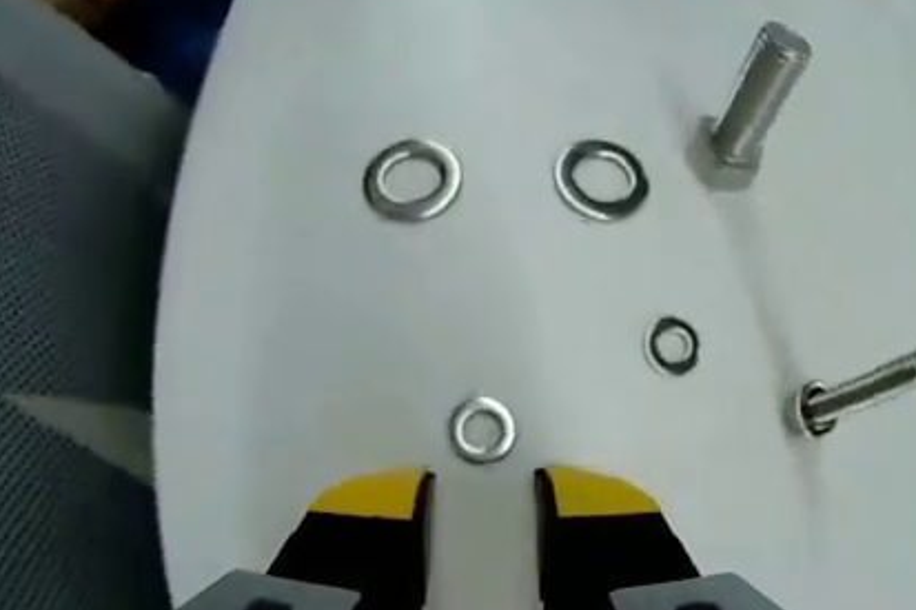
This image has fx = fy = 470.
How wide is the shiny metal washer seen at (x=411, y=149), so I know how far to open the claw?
About 3.6 centimetres across.

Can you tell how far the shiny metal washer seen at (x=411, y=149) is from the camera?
Estimated at 17.8 centimetres.

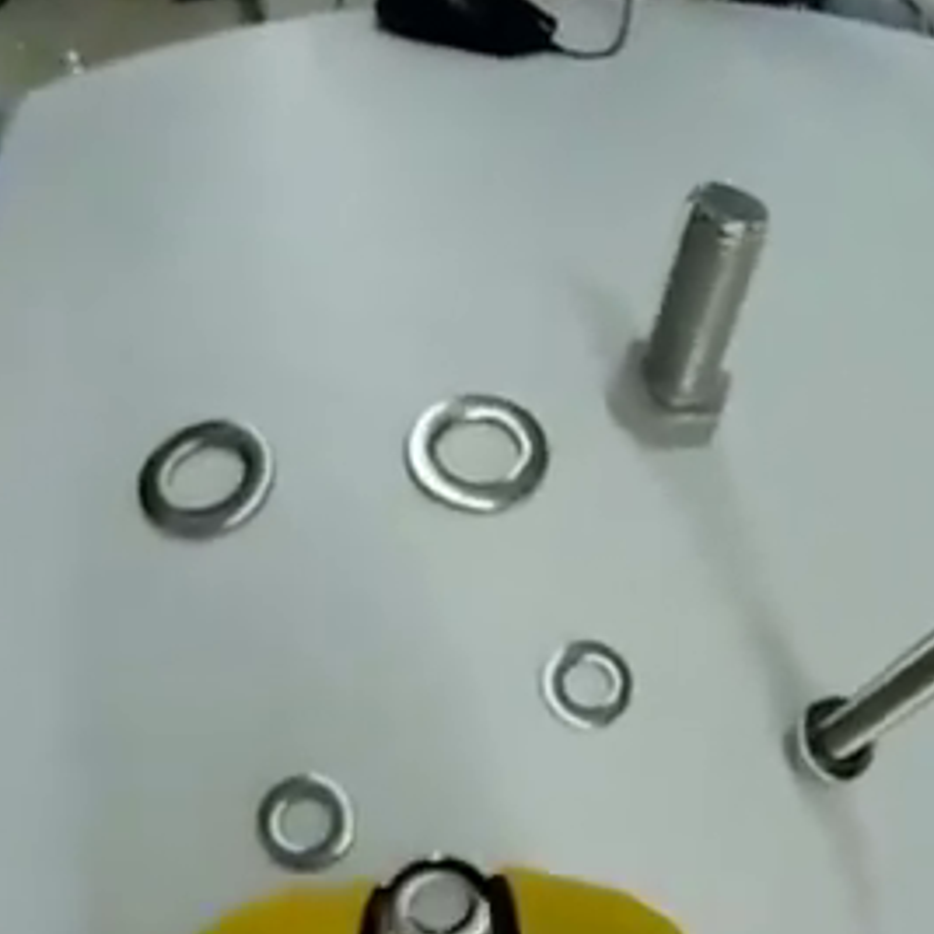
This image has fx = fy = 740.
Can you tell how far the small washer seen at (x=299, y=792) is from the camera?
Estimated at 14.4 centimetres.

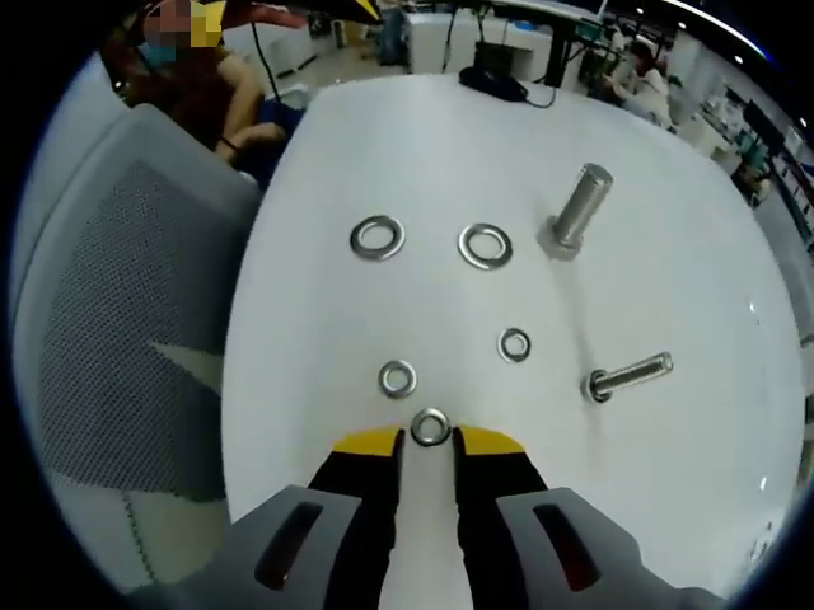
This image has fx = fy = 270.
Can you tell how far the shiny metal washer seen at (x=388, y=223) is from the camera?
Estimated at 17.6 centimetres.

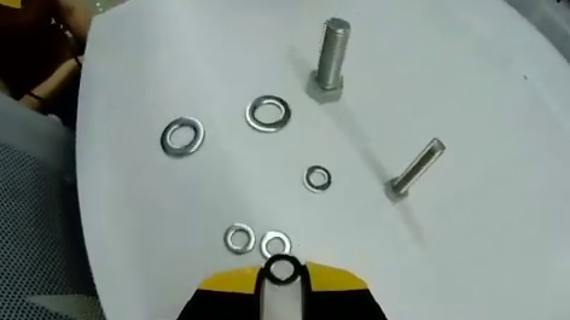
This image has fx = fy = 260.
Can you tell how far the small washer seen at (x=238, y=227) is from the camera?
Estimated at 15.6 centimetres.

